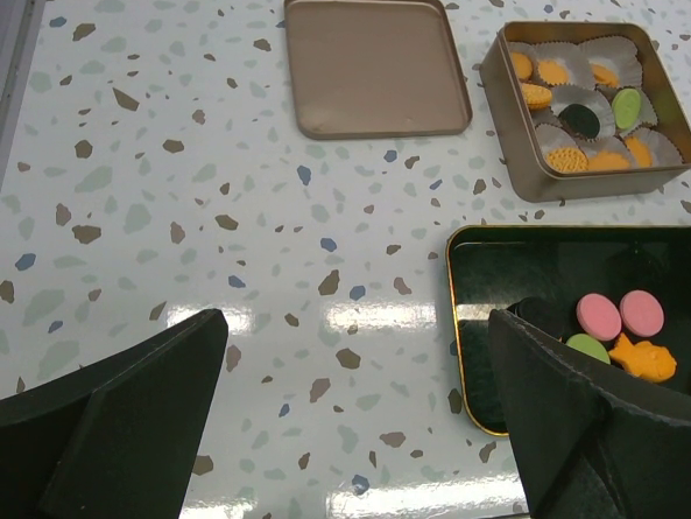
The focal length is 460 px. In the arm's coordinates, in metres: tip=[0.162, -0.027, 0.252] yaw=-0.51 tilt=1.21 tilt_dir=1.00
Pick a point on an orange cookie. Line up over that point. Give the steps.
Orange cookie: at (521, 63)
Going straight down, the gripper lands at: (320, 376)
Offset right in the image ≈ 0.205 m
Offset up in the image ≈ 0.332 m
Image right, in the arm's axes = (cos(yaw), sin(yaw)) = (cos(-0.51), sin(-0.51)) = (0.873, -0.488)
Image up, in the arm's axes = (-sin(yaw), cos(yaw)) = (0.488, 0.873)
Move = offset right × image right + offset up × image up = 0.205 × (0.873, -0.488) + 0.332 × (0.488, 0.873) = (0.341, 0.190) m
Goal = tip + move = (0.162, -0.027) + (0.341, 0.190) = (0.503, 0.163) m
Length of the move = √(0.341² + 0.190²) = 0.390 m
Lined up before the move (within 0.02 m)? 0.390 ≥ 0.02, so no
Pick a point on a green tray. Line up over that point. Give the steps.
Green tray: at (501, 265)
Going straight down, the gripper lands at: (320, 376)
Offset right in the image ≈ 0.168 m
Offset up in the image ≈ 0.104 m
Image right, in the arm's axes = (cos(yaw), sin(yaw)) = (cos(-0.51), sin(-0.51)) = (0.873, -0.488)
Image up, in the arm's axes = (-sin(yaw), cos(yaw)) = (0.488, 0.873)
Move = offset right × image right + offset up × image up = 0.168 × (0.873, -0.488) + 0.104 × (0.488, 0.873) = (0.197, 0.009) m
Goal = tip + move = (0.162, -0.027) + (0.197, 0.009) = (0.359, -0.018) m
Length of the move = √(0.197² + 0.009²) = 0.197 m
Lined up before the move (within 0.02 m)? 0.197 ≥ 0.02, so no
